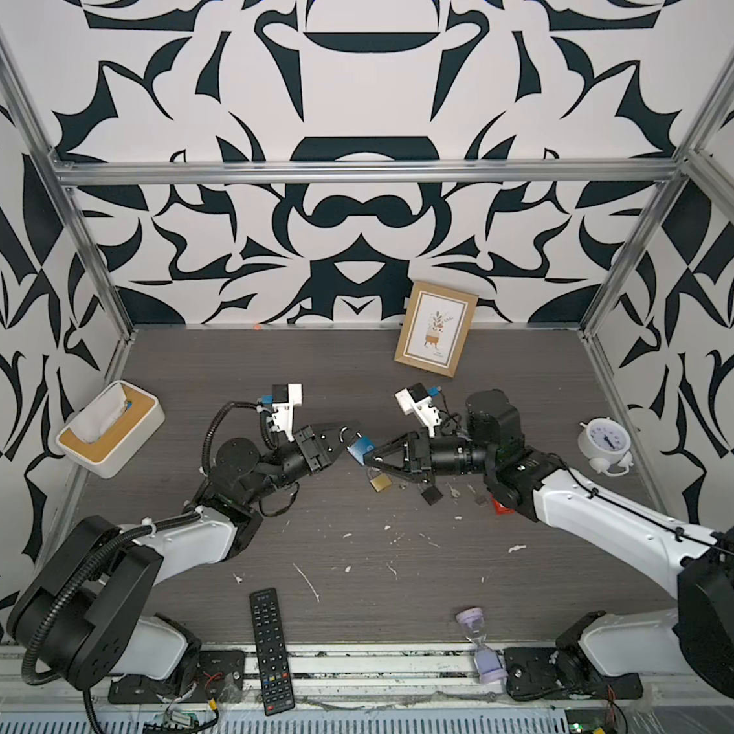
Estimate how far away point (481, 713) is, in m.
0.726
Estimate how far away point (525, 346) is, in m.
1.265
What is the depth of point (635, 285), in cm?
111.7
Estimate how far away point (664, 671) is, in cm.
54.0
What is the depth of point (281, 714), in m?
0.717
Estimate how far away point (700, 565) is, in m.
0.442
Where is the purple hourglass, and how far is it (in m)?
(487, 657), 0.756 m
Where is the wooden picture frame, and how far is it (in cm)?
(436, 325), 111.7 cm
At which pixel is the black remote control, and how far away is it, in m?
(274, 671), 0.748 m
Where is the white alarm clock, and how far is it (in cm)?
(606, 443), 100.1 cm
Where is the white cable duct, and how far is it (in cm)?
(43, 727), 71.3 cm
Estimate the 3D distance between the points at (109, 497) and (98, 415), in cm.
16.5
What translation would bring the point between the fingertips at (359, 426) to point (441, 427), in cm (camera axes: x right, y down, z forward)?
12.3, 0.1, -1.4
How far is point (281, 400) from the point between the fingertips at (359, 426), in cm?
12.7
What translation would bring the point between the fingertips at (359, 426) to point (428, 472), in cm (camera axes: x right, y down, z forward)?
9.3, 5.7, -7.6
